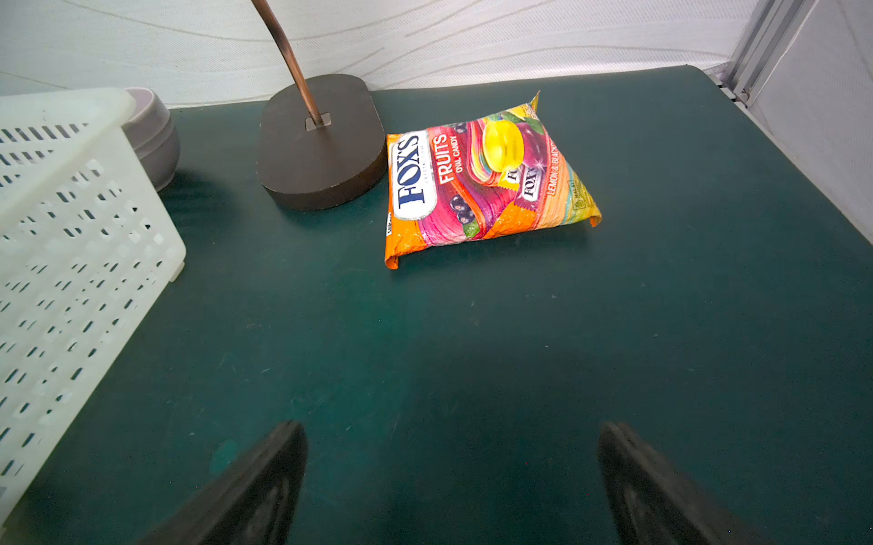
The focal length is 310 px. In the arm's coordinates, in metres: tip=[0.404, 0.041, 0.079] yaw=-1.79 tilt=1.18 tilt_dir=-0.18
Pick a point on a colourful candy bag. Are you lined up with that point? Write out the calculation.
Colourful candy bag: pixel (486, 179)
Where the gripper would land, going straight down: (458, 480)
Offset right in the picture: about 0.026 m
Offset up in the picture: about 0.173 m
Picture right, in the arm's axes = (cos(yaw), sin(yaw)) = (cos(-1.79), sin(-1.79)) = (-0.217, -0.976)
Picture up, in the arm's axes = (-sin(yaw), cos(yaw)) = (0.976, -0.217)
Move = offset right * picture right + offset up * picture up = 0.026 * (-0.217, -0.976) + 0.173 * (0.976, -0.217) = (0.163, -0.063) m
Target = tip + move = (0.404, 0.041) + (0.163, -0.063) = (0.567, -0.022) m
Length of the move = sqrt(0.163^2 + (-0.063)^2) = 0.175 m
Lined up (within 0.02 m)? 0.175 >= 0.02, so no
